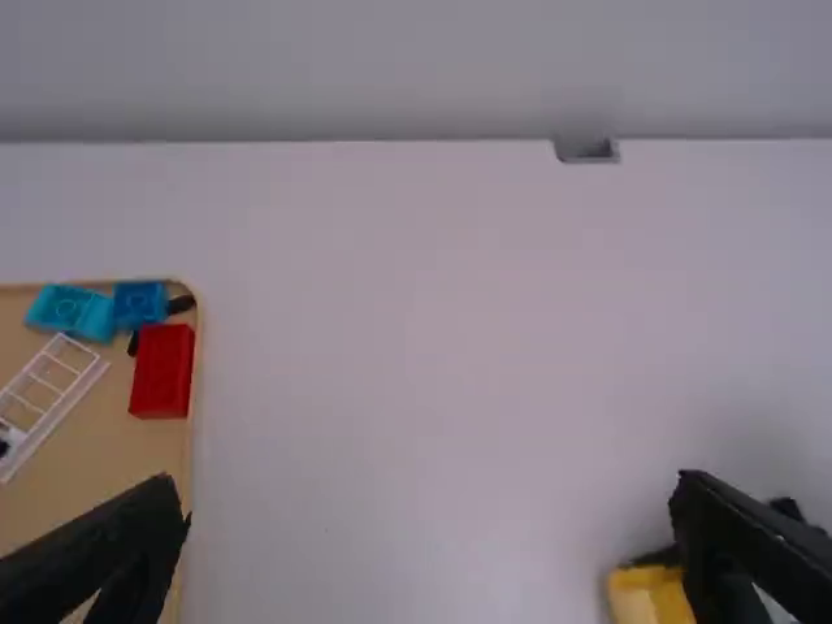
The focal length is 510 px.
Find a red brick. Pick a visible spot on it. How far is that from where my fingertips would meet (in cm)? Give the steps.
Where the fingertips would meet: pixel (429, 501), depth ≈ 9.5 cm
Red brick: pixel (163, 372), depth ≈ 35.3 cm
Forward = object depth - fingertip depth = 35.3 - 9.5 = 25.8 cm
Right of the fingertips ≈ -18.5 cm
Down from the fingertips ≈ 0.4 cm
Total distance = √(forward² + right² + down²) = √(25.8² + (-18.5)² + 0.4²) = 31.7 cm
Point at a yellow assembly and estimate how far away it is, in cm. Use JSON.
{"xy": [650, 596], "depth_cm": 30.3}
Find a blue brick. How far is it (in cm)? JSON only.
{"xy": [139, 302], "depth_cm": 37.0}
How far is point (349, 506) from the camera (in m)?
0.345
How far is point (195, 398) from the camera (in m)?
0.362
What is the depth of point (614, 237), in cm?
46.3
